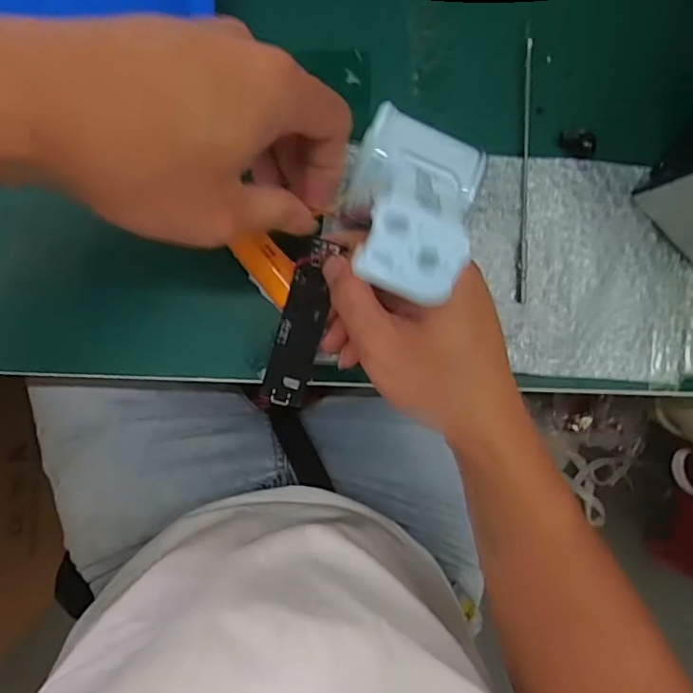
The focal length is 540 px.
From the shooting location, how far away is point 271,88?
0.178 m

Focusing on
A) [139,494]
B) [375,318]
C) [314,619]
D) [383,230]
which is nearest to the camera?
[383,230]

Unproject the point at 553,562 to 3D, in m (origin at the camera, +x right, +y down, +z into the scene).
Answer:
(0.102, 0.106, 0.267)

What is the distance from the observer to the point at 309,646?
0.839 ft

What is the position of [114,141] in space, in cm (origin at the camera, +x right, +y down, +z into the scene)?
(-6.6, -5.8, 15.5)

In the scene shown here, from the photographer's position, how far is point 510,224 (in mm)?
316

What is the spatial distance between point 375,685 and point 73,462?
0.314 meters

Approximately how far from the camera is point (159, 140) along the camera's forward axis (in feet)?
0.529

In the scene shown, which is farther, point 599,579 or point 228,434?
point 228,434

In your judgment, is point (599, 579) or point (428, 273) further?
point (599, 579)

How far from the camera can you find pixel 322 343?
0.966 ft

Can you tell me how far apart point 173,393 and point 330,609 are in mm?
264

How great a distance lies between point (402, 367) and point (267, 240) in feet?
0.331

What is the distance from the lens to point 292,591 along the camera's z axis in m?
0.278

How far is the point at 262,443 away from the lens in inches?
18.28

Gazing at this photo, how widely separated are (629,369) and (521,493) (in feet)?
0.410

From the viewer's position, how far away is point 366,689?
251mm

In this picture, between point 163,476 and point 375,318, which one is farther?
point 163,476

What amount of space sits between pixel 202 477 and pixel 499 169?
32.6 centimetres

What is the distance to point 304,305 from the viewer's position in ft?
0.950

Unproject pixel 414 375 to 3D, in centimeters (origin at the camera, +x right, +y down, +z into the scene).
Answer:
(3.0, 1.3, 24.3)

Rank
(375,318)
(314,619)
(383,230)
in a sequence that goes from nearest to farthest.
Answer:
(383,230) < (375,318) < (314,619)

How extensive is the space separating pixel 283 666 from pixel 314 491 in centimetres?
18.3
